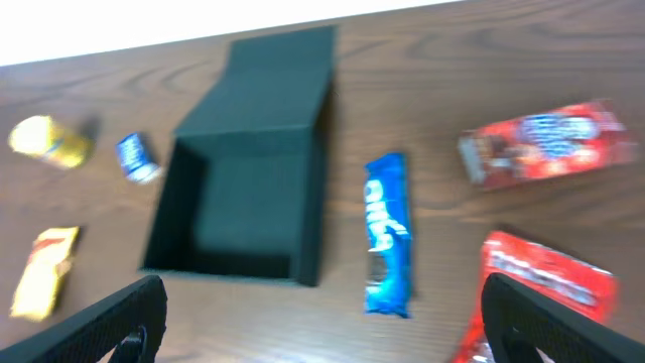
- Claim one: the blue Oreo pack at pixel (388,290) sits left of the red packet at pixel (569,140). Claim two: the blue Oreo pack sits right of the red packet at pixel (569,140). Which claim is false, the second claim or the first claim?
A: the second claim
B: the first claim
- A: the second claim
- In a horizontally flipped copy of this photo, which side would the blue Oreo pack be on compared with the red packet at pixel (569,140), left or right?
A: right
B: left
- A: right
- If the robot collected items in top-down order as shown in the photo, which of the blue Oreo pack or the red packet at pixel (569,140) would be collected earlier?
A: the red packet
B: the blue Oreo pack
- A: the red packet
